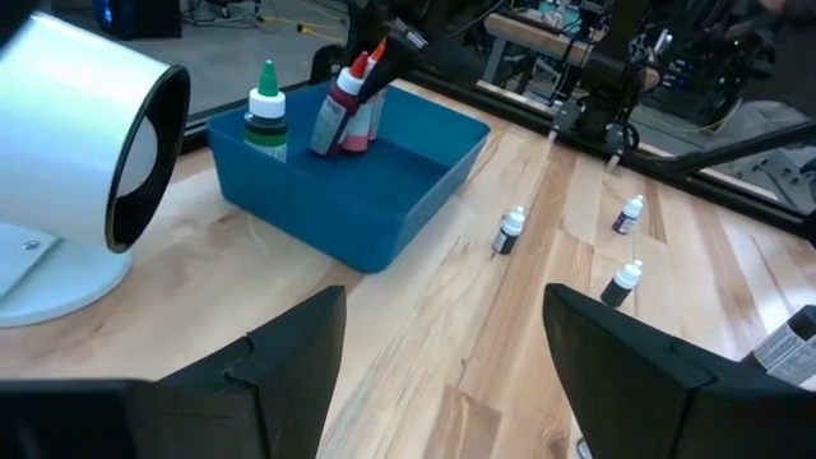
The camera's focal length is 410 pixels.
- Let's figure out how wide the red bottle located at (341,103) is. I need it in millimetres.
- Maybe 32 millimetres.
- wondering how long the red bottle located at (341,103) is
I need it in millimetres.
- It measures roughly 119 millimetres.
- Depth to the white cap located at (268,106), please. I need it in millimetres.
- That's 320 millimetres.
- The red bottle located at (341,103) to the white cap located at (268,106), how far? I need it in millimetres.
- About 112 millimetres.
